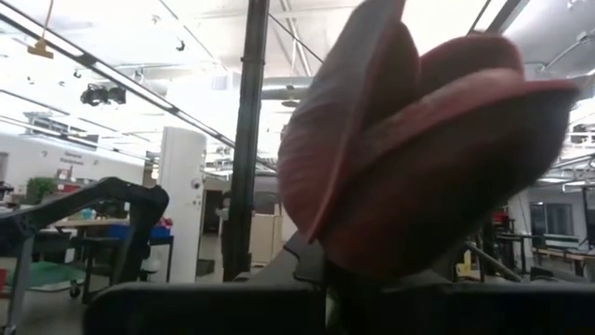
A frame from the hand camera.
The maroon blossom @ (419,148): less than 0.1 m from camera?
yes
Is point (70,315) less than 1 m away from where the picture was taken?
no
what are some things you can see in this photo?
a dark red bloom, a black robot arm, a white column, tables, ceiling lights
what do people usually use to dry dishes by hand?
a dish towel
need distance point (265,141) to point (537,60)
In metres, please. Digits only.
3.58
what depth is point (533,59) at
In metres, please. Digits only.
3.34
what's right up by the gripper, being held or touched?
a dark red flower-like thing
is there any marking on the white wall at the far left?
yes, there's some dark lettering on it that seems to say general equipment.
